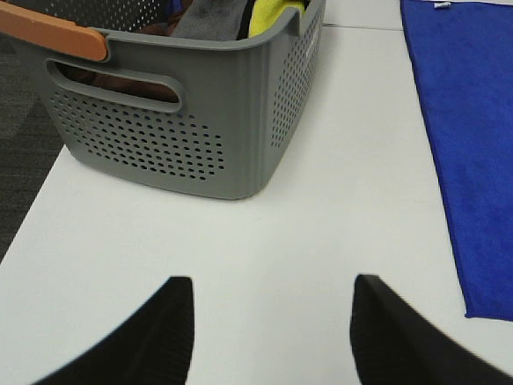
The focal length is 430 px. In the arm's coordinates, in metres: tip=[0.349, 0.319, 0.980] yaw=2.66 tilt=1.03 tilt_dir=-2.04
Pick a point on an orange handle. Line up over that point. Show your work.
Orange handle: at (46, 32)
Going straight down, the gripper lands: below the picture
Error right in the picture: about -0.168 m
Error up in the picture: about 0.248 m
Picture right, in the arm's axes = (cos(yaw), sin(yaw)) = (cos(2.66), sin(2.66)) = (-0.886, 0.463)
Picture up, in the arm's axes = (-sin(yaw), cos(yaw)) = (-0.463, -0.886)
Move = error right * picture right + error up * picture up = -0.168 * (-0.886, 0.463) + 0.248 * (-0.463, -0.886) = (0.034, -0.298) m
New position = tip + move = (0.349, 0.319) + (0.034, -0.298) = (0.383, 0.021) m
Length of the move = sqrt(0.034^2 + (-0.298)^2) = 0.300 m
Lined up already (within 0.02 m)? 0.300 >= 0.02, so no
